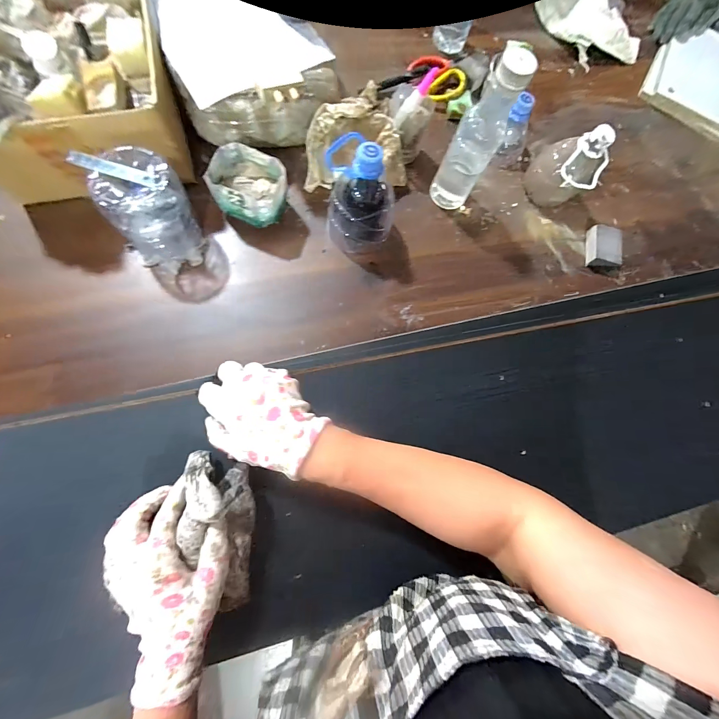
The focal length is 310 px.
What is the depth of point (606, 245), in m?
0.534
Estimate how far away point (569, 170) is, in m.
0.469
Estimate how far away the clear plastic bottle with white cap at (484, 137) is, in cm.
44.6
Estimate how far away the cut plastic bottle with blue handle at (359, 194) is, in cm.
44.2
